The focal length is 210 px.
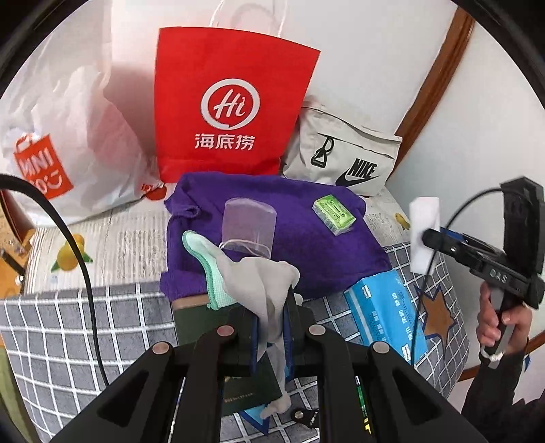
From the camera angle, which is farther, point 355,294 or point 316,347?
point 355,294

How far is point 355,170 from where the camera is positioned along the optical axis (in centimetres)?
40.8

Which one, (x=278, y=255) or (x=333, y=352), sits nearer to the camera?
(x=333, y=352)

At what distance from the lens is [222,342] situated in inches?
2.77

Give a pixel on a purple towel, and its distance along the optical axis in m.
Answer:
(307,245), 0.340 m

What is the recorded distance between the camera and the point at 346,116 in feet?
1.159

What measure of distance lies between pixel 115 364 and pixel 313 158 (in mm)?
451

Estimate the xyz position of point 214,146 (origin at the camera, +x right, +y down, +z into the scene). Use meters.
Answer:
(-0.087, -0.145, 0.307)

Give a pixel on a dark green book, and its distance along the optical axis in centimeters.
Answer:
(245, 385), 15.1 centimeters

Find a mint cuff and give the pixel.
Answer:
(219, 287)

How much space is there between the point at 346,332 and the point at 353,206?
244mm

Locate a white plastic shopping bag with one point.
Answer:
(65, 136)

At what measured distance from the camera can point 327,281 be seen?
269 mm

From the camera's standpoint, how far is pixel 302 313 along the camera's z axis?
9.2cm

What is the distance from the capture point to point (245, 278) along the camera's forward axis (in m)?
0.095

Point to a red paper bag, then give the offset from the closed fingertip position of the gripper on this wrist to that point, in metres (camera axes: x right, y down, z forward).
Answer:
(232, 112), offset (-0.054, -0.216, 0.135)

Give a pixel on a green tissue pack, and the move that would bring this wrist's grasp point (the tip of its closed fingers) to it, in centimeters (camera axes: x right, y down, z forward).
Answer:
(334, 215), offset (12.0, -7.4, 23.7)

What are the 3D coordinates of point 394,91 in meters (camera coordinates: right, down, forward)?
(0.378, -0.437, 0.428)

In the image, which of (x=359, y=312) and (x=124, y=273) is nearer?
(x=124, y=273)

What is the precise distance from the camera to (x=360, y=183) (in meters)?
0.443

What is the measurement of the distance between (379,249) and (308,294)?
167 millimetres

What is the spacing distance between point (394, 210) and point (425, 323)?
33.1 cm

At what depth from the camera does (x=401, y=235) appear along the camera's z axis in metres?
0.452
